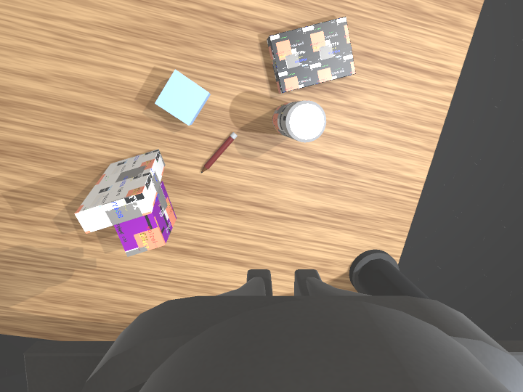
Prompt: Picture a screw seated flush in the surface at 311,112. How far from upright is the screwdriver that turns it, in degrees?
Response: 0

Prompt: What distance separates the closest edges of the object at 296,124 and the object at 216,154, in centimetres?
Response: 6

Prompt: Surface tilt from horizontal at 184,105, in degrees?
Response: 0

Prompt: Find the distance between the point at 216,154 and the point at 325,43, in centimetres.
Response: 24

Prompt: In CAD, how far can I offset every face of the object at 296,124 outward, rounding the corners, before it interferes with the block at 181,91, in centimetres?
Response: 10

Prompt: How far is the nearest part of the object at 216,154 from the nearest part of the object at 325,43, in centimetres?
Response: 9

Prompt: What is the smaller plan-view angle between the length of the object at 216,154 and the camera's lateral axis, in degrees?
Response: 48

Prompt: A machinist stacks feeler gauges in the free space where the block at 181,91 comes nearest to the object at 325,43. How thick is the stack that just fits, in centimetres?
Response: 11

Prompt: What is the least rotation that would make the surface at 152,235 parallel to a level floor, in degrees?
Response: 0

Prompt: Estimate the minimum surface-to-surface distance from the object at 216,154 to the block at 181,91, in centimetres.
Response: 6

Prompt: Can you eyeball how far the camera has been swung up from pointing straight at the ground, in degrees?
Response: 15

